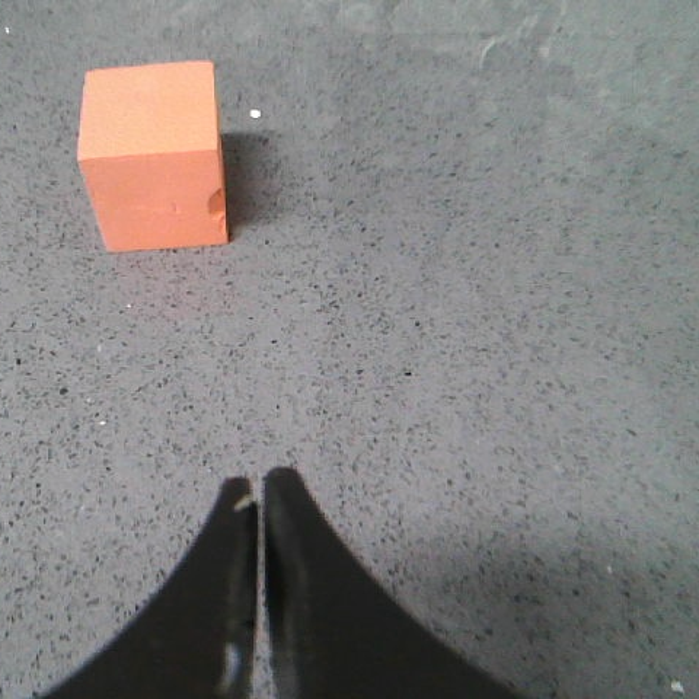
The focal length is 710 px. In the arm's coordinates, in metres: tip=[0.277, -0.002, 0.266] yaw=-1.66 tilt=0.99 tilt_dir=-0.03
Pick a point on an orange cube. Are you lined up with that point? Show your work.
Orange cube: at (155, 153)
Going straight down, the gripper lands at: (317, 696)
Error right in the image ≈ -0.050 m
Error up in the image ≈ 0.196 m
Image right, in the arm's axes = (cos(yaw), sin(yaw)) = (cos(-1.66), sin(-1.66)) = (-0.089, -0.996)
Image up, in the arm's axes = (-sin(yaw), cos(yaw)) = (0.996, -0.089)
Move = error right · image right + error up · image up = -0.050 · (-0.089, -0.996) + 0.196 · (0.996, -0.089) = (0.200, 0.032) m
New position = tip + move = (0.277, -0.002) + (0.200, 0.032) = (0.477, 0.030) m
Length of the move = √(0.200² + 0.032²) = 0.203 m
Lined up (within 0.02 m)? 0.203 ≥ 0.02, so no
